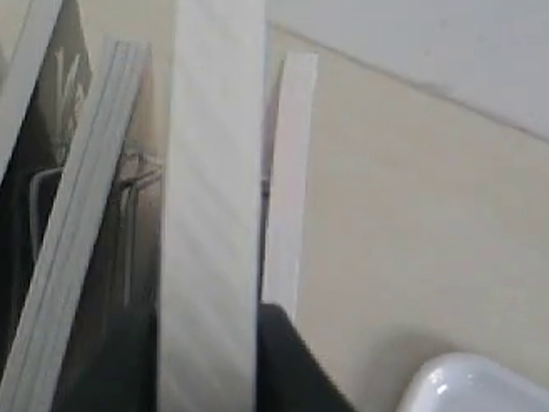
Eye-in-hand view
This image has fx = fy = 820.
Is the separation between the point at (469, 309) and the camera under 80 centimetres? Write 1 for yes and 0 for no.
1
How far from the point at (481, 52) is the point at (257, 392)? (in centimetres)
40.4 centimetres
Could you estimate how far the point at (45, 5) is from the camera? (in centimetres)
28.9 centimetres
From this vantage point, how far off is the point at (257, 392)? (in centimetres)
9.6 centimetres
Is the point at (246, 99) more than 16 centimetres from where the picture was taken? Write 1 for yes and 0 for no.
0
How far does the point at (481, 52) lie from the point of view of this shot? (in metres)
0.467 metres
